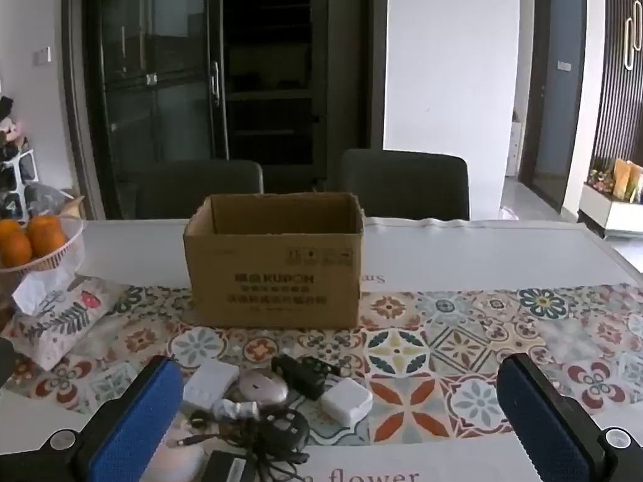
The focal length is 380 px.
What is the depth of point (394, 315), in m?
0.573
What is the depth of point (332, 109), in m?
1.787
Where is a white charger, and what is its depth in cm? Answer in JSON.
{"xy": [345, 401], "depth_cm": 39.0}
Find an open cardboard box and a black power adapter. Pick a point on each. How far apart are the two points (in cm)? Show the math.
Open cardboard box: pixel (274, 265), depth ≈ 48.1 cm
Black power adapter: pixel (227, 478), depth ≈ 29.7 cm
Gap across the image ≈ 19.2 cm
Depth gap = 48.1 - 29.7 = 18.4 cm
Total distance = √(gap across the image² + depth gap²) = √(19.2² + 18.4²) = 26.6 cm
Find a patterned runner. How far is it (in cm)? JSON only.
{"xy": [456, 354], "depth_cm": 49.1}
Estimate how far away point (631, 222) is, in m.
2.165
